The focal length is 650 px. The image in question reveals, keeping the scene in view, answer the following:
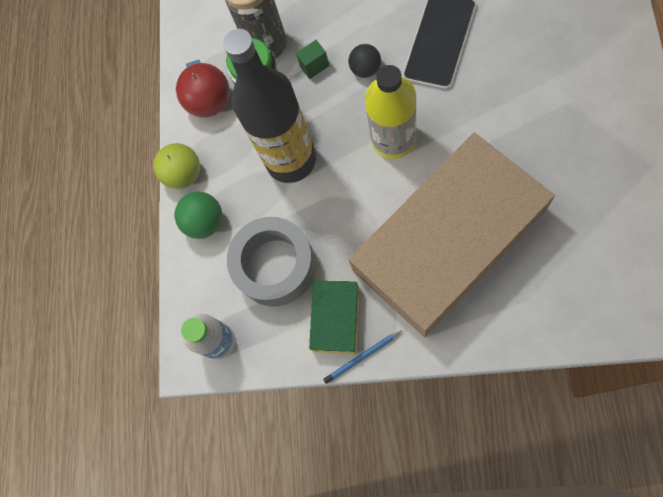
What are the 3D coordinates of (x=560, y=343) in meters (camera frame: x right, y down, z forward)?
(0.292, 0.121, 0.838)

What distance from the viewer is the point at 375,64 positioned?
939 mm

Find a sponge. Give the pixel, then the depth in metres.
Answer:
(334, 317), 0.853 metres

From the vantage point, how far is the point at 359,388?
1707 millimetres

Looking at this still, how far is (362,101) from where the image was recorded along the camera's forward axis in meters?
0.965

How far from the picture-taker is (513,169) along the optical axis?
84.0 centimetres

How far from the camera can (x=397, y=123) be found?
2.722 feet

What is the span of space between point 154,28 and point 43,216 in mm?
699

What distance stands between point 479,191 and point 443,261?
0.340 feet

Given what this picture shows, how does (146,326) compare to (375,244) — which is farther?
(146,326)

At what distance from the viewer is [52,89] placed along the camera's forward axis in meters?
2.079

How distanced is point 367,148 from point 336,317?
0.255 metres

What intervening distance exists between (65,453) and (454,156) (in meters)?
1.431

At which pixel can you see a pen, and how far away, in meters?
[360, 357], 0.856 meters

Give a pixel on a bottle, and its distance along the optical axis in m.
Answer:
(392, 113), 0.813 m

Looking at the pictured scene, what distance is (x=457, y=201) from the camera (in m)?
0.838

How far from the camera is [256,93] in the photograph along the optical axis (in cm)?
73.0

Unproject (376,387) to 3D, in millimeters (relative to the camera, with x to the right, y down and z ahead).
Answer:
(117, 361, 1703)

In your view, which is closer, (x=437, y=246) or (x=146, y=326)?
(x=437, y=246)
